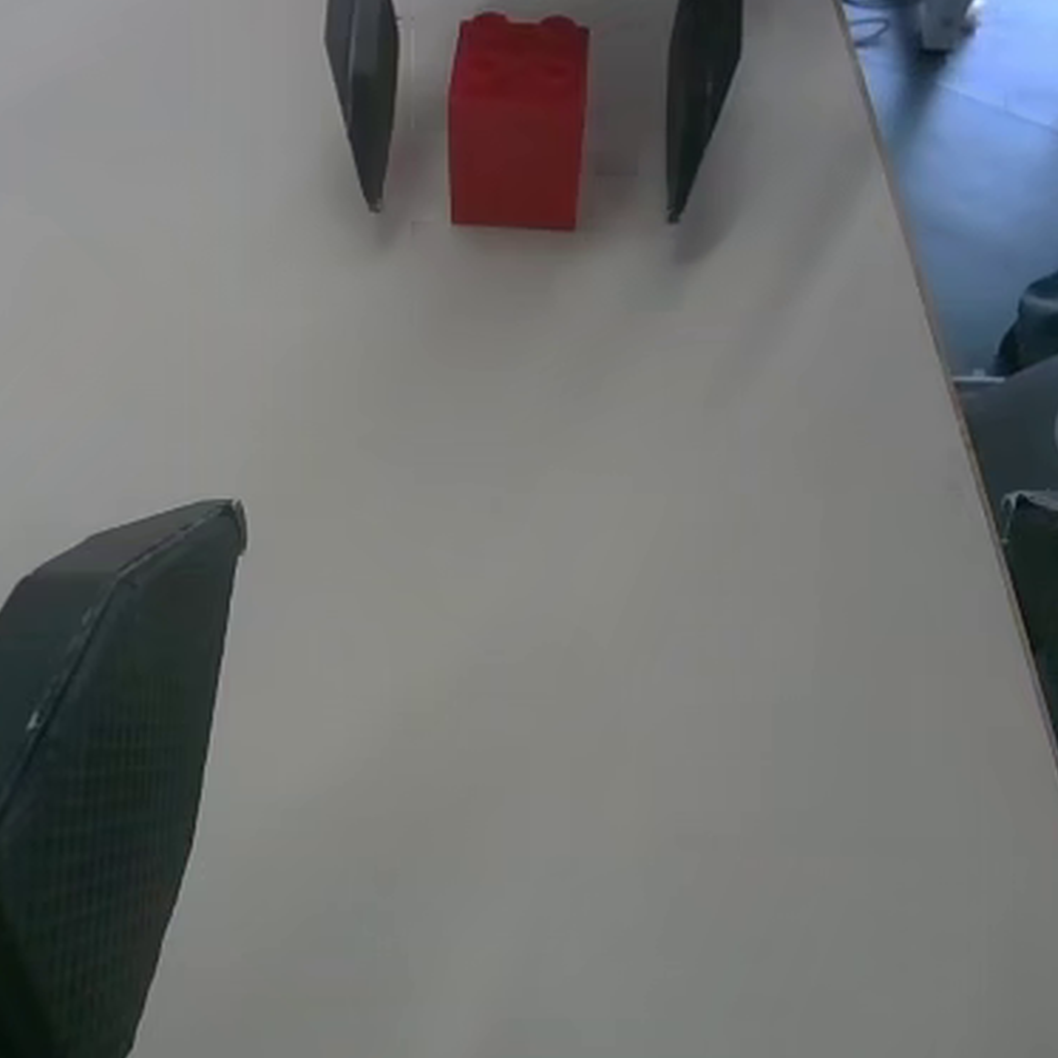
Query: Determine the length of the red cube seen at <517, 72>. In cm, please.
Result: I'd put the red cube seen at <517, 72> at 4.9 cm.
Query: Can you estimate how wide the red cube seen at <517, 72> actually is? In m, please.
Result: It's about 0.032 m across.
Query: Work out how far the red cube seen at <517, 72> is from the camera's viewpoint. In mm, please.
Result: Close to 268 mm.
